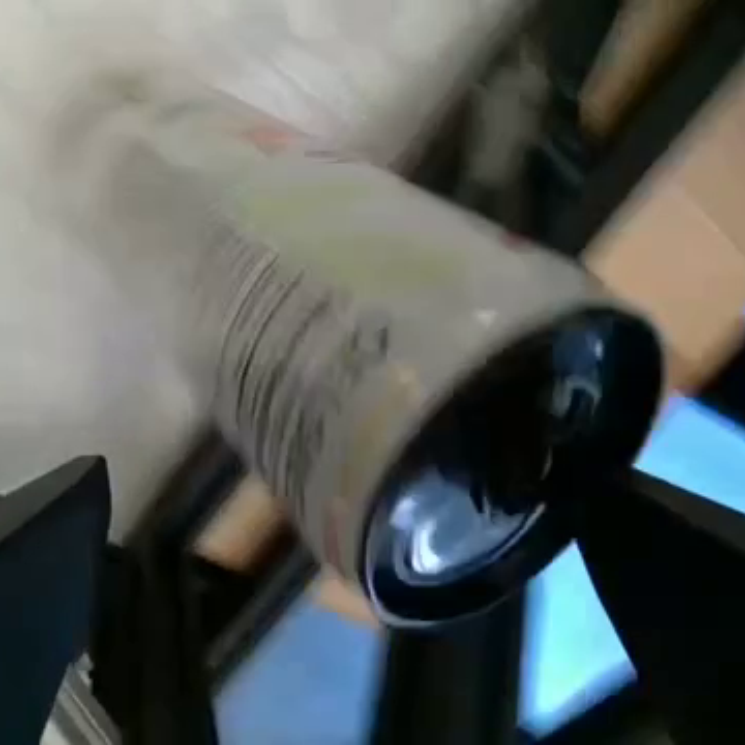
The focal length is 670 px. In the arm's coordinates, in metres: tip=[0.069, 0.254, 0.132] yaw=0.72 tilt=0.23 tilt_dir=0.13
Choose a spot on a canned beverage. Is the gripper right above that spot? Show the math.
Canned beverage: pixel (423, 369)
Going straight down, the gripper lands at: (350, 481)
Gap right in the image ~ 0.005 m
Gap up in the image ~ 0.028 m
Image right, in the arm's axes = (cos(yaw), sin(yaw)) = (cos(0.72), sin(0.72)) = (0.752, 0.659)
Image up, in the arm's axes = (-sin(yaw), cos(yaw)) = (-0.659, 0.752)
Move = gap right * image right + gap up * image up = 0.005 * (0.752, 0.659) + 0.028 * (-0.659, 0.752) = (-0.015, 0.024) m
Target = tip + move = (0.069, 0.254) + (-0.015, 0.024) = (0.054, 0.278) m
Distance to move = sqrt((-0.015)**2 + 0.024**2) = 0.028 m
Lined up (within 0.02 m)? 0.028 >= 0.02, so no
